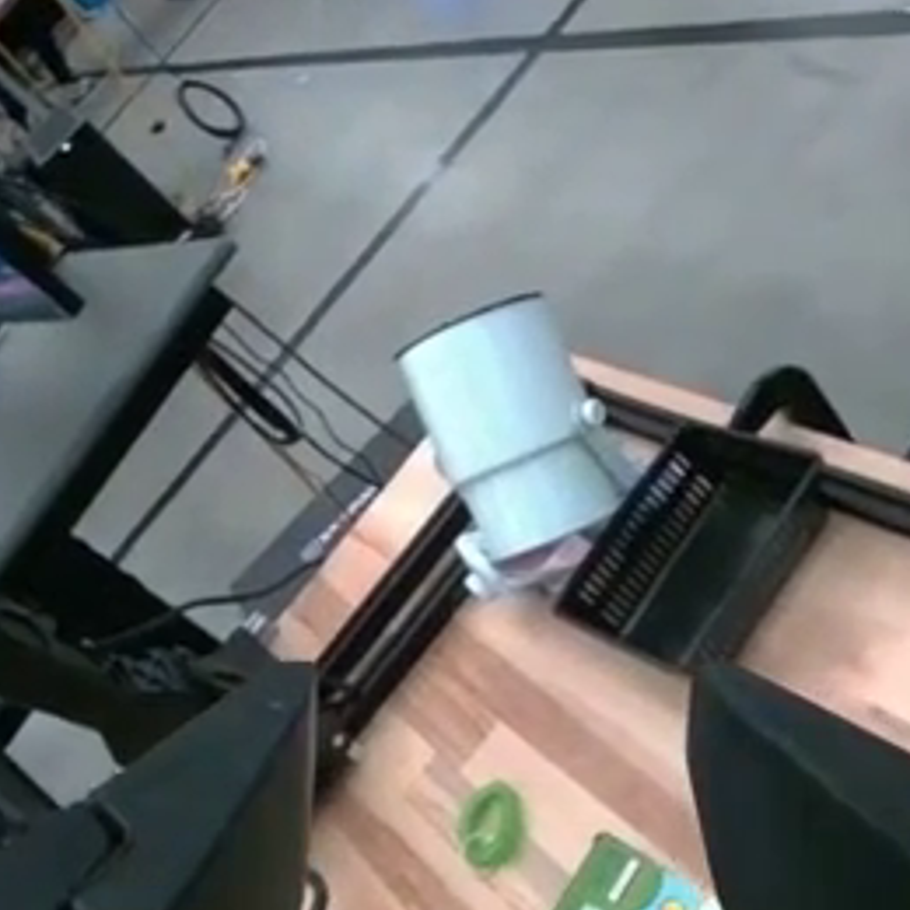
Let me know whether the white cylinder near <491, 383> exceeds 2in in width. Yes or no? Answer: Yes
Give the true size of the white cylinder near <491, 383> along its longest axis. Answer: 5.9in
